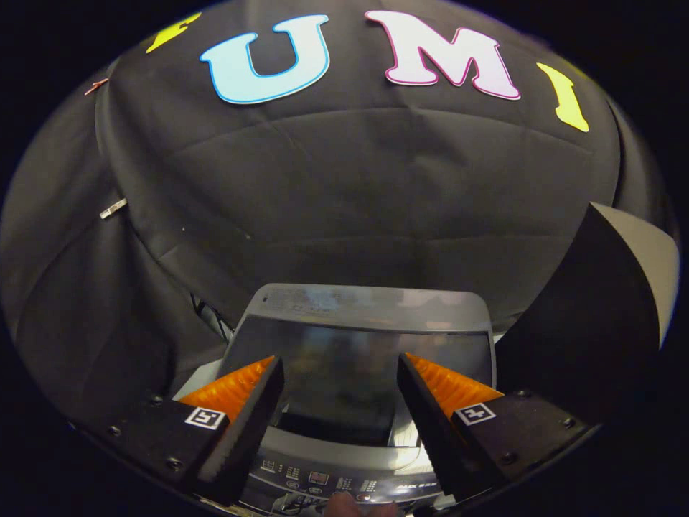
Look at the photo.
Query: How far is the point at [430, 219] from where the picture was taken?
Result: 0.583 meters
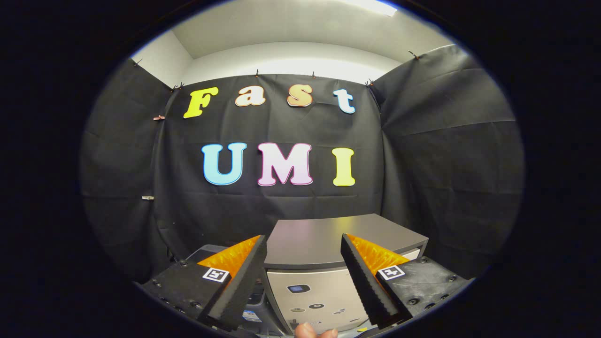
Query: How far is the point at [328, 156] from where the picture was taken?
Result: 1.054 meters
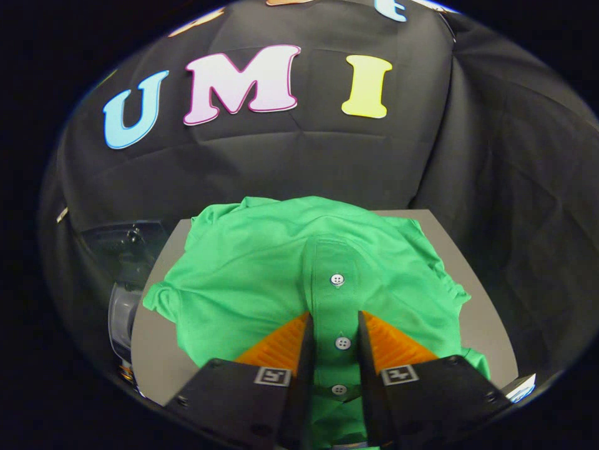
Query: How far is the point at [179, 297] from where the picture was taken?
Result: 0.142 meters
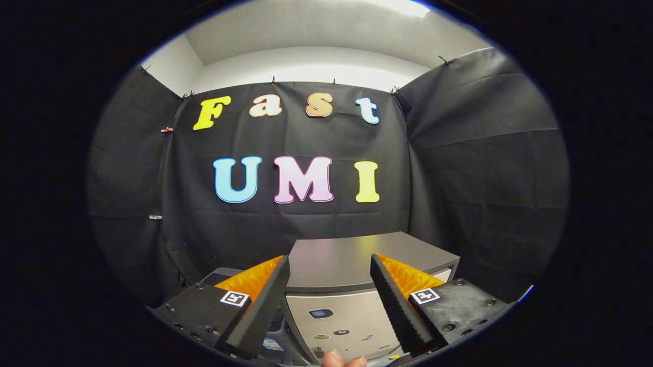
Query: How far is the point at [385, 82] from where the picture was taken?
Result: 1.158 meters
